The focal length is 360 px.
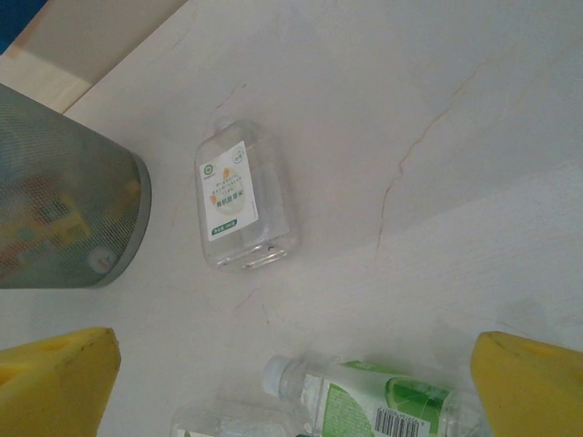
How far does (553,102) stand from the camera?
0.26 metres

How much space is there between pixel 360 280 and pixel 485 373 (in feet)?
0.73

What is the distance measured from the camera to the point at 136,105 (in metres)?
0.56

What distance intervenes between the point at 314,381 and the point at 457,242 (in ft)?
0.49

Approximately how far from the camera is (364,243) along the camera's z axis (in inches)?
12.42

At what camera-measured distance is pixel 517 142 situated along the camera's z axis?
0.885 ft

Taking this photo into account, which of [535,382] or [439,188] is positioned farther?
[439,188]

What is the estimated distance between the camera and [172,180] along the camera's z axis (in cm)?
47.4

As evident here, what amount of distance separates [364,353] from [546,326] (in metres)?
0.13

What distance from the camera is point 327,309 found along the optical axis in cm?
31.9

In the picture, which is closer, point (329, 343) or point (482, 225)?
point (482, 225)

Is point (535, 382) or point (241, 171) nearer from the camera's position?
point (535, 382)

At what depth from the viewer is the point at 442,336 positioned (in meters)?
0.27

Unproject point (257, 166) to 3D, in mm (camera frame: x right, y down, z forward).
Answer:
(-31, -50, 341)

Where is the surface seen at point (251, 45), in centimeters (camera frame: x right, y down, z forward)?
(-4.8, -22.0, 45.3)

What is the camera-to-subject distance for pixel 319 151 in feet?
1.19

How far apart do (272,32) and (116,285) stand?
1.280 feet

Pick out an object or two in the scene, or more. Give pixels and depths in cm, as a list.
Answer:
- white-labelled flat bottle (239, 196): 33.6 cm
- green-labelled bottle (382, 397): 22.7 cm
